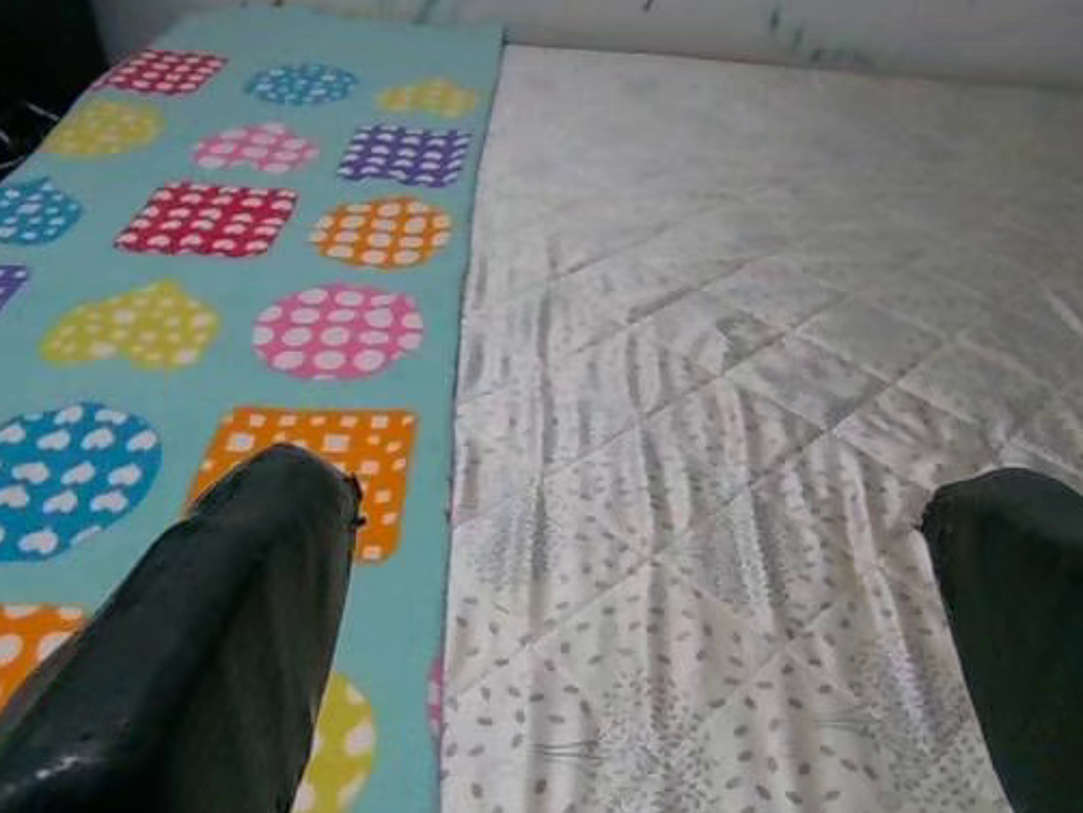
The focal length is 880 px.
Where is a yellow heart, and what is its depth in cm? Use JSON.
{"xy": [154, 324], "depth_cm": 68.3}
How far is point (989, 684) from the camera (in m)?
0.092
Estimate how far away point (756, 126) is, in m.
1.095
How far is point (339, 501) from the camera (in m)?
0.096
